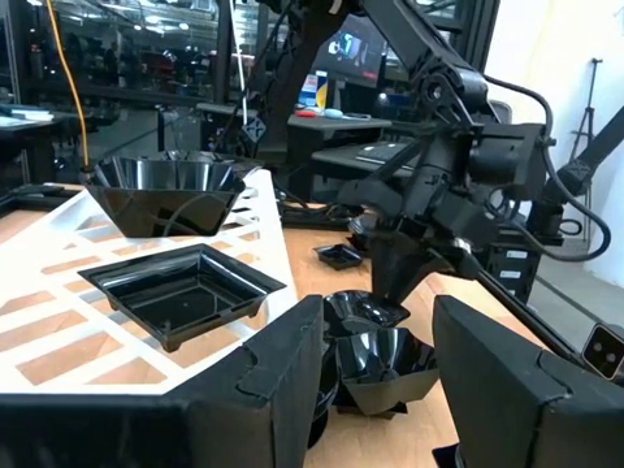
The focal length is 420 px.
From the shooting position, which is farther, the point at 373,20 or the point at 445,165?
the point at 373,20

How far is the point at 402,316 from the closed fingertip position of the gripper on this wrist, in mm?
328

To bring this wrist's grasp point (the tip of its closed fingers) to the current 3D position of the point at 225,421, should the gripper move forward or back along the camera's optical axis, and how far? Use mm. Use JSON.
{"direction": "back", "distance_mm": 67}

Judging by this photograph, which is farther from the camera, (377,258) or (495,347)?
(377,258)

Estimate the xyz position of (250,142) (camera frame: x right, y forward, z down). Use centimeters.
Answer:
(-9.8, 69.1, -14.8)

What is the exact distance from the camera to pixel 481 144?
40.7cm

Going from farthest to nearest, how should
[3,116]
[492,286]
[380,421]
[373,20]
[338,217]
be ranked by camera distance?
1. [3,116]
2. [338,217]
3. [492,286]
4. [373,20]
5. [380,421]

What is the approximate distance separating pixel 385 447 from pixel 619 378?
0.849 ft

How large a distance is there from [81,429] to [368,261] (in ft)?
2.048

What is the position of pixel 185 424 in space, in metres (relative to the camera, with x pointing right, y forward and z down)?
(-0.010, 0.035, 0.016)

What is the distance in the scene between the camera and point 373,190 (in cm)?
39.5

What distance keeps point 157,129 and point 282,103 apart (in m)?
3.341

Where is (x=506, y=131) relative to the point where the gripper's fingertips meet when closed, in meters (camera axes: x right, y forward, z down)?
(0.172, 0.289, -0.120)

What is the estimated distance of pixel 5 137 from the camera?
1.865 metres

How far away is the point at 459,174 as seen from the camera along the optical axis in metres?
0.417

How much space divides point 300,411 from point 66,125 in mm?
2491

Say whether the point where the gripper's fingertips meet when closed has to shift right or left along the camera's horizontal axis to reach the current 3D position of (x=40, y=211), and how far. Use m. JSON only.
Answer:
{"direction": "left", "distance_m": 0.457}

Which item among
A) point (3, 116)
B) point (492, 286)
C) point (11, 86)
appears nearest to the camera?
point (492, 286)

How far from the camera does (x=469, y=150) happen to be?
1.357 ft

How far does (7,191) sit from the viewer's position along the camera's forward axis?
0.727 meters

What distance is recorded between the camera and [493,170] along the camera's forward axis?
399mm

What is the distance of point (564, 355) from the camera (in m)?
0.440

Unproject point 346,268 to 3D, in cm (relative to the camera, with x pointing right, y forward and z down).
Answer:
(5.2, 62.5, 5.1)

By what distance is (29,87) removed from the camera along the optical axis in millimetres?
3392

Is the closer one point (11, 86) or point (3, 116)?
point (3, 116)

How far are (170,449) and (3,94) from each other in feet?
13.402

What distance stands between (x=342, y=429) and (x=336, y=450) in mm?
21
